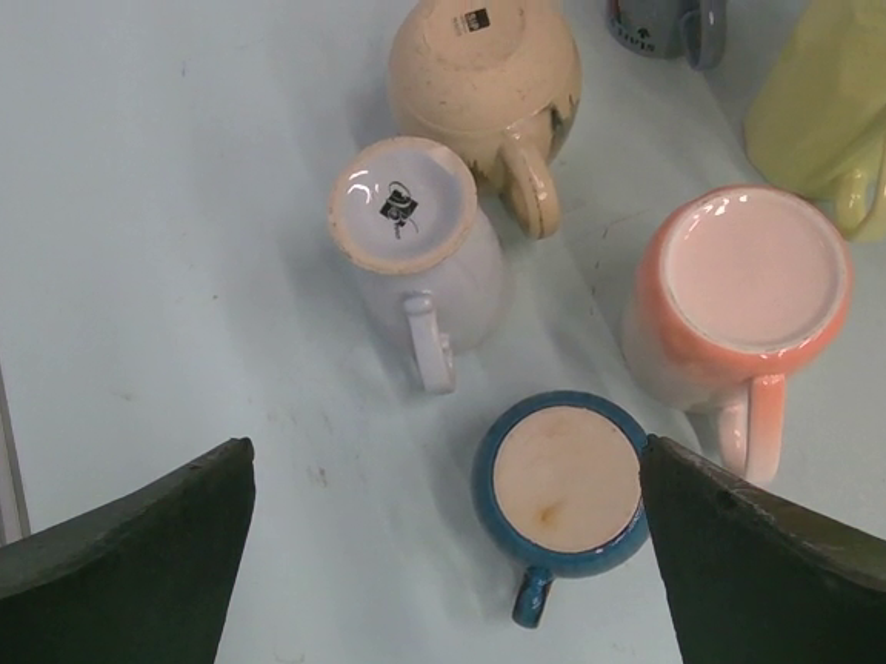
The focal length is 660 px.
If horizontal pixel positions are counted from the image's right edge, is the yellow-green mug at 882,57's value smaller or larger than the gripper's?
smaller
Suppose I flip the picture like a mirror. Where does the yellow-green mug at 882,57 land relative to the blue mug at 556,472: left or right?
left
